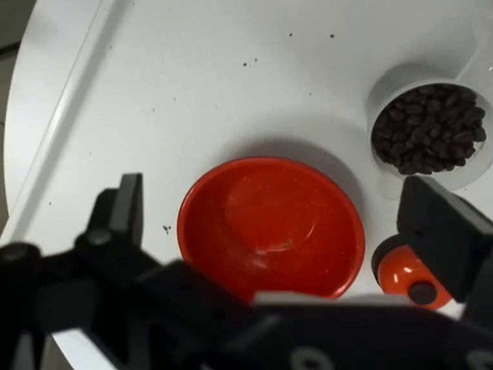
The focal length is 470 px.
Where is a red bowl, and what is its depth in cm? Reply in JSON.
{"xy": [270, 218], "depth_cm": 47.1}
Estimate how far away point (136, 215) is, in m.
0.14
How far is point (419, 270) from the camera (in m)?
0.41
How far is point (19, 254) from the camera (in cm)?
10.8
